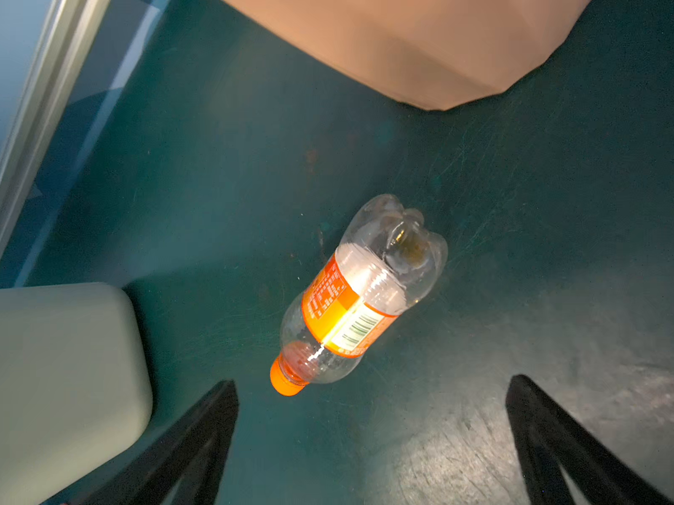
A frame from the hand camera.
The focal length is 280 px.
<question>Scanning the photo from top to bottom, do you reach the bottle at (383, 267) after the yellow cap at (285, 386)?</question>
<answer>No.</answer>
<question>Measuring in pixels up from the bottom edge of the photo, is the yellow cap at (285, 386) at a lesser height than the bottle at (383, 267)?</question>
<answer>Yes.</answer>
